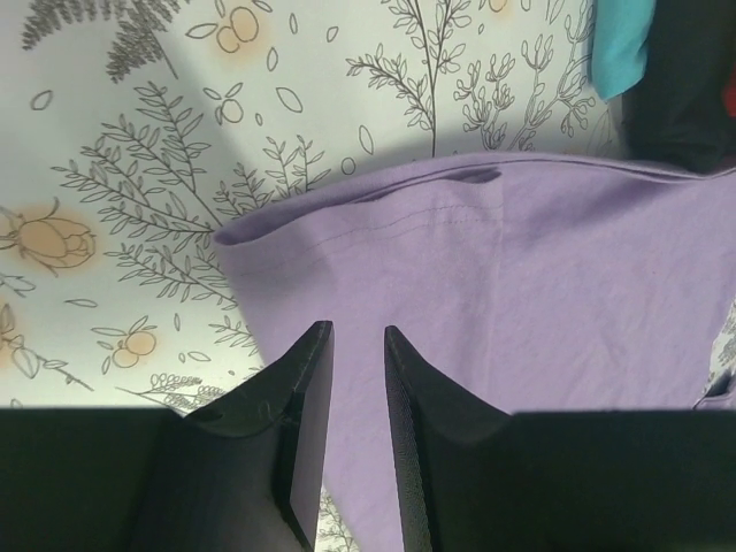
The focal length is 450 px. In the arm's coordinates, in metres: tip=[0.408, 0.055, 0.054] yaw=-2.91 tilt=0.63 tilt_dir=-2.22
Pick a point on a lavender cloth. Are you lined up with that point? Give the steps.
Lavender cloth: pixel (566, 282)
Going straight down, the gripper lands at: (311, 288)
Offset right in the picture ≈ 0.160 m
Offset up in the picture ≈ -0.038 m
Picture right, in the arm's axes = (cos(yaw), sin(yaw)) = (cos(-2.91), sin(-2.91)) = (-0.973, -0.230)
Picture up, in the arm's axes = (-sin(yaw), cos(yaw)) = (0.230, -0.973)
Move = offset right × picture right + offset up × picture up = 0.160 × (-0.973, -0.230) + (-0.038) × (0.230, -0.973) = (-0.164, 0.000) m
Goal = tip + move = (0.408, 0.055) + (-0.164, 0.000) = (0.244, 0.055) m
Distance to move = √((-0.164)² + 0.000²) = 0.164 m
Lined up (within 0.02 m)? 0.164 ≥ 0.02, so no
